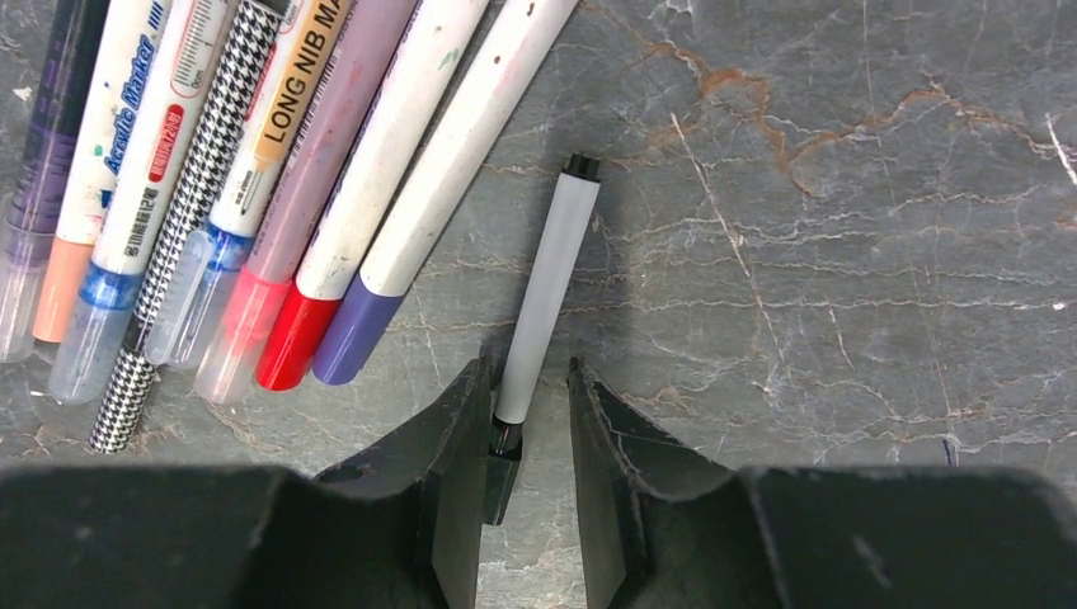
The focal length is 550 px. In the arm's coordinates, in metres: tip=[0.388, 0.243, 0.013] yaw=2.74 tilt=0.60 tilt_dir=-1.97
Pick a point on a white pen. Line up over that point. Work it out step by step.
White pen: at (69, 263)
Going straight down, the gripper lands at: (529, 367)
Offset right in the picture ≈ -0.114 m
Offset up in the picture ≈ 0.031 m
Picture right, in the arm's axes = (cos(yaw), sin(yaw)) = (cos(2.74), sin(2.74)) = (-0.920, 0.391)
Picture up, in the arm's axes = (-sin(yaw), cos(yaw)) = (-0.391, -0.920)
Move = offset right · picture right + offset up · picture up = -0.114 · (-0.920, 0.391) + 0.031 · (-0.391, -0.920) = (0.093, -0.073) m
Goal = tip + move = (0.388, 0.243) + (0.093, -0.073) = (0.481, 0.170) m
Length of the move = √(0.093² + (-0.073)²) = 0.118 m
Lined up before moving (within 0.02 m)? 0.118 ≥ 0.02, so no
